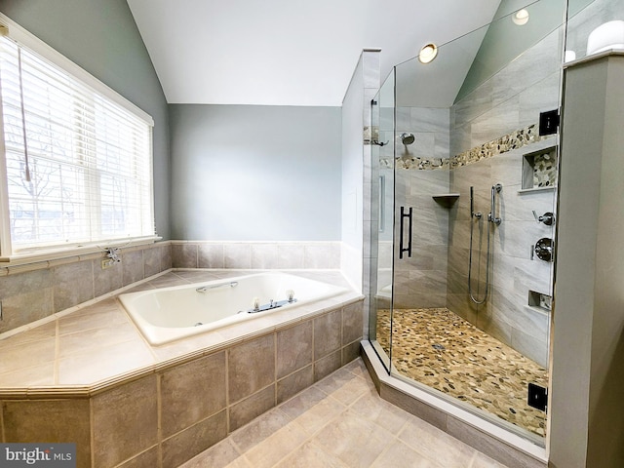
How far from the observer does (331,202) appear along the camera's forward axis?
109 inches

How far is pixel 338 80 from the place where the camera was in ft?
7.83

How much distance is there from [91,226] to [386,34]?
2812mm

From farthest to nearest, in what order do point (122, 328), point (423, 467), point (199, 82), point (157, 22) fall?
point (199, 82)
point (157, 22)
point (122, 328)
point (423, 467)

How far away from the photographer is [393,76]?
6.32 feet

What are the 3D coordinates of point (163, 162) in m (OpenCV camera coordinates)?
(-1.62, -0.78, 2.55)

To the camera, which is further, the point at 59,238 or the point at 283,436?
the point at 59,238

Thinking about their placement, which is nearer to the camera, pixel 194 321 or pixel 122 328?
pixel 122 328

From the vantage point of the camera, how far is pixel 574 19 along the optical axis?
4.61ft

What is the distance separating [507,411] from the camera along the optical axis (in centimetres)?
123

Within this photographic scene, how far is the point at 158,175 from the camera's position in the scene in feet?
8.09

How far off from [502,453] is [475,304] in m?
1.48

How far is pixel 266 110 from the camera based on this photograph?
267cm

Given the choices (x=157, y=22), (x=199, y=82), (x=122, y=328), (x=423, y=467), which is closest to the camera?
(x=423, y=467)

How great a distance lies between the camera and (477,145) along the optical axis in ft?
7.57

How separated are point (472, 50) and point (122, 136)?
3.30 m

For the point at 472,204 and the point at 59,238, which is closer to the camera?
the point at 59,238

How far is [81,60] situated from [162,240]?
62.0 inches

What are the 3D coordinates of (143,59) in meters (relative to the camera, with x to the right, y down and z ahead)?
(-1.56, -1.61, 2.17)

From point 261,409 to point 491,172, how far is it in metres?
2.61

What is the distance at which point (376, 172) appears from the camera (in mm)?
2016

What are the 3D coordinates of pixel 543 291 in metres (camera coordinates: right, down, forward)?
(1.68, 0.41, 1.69)

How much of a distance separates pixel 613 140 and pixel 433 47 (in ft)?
6.16
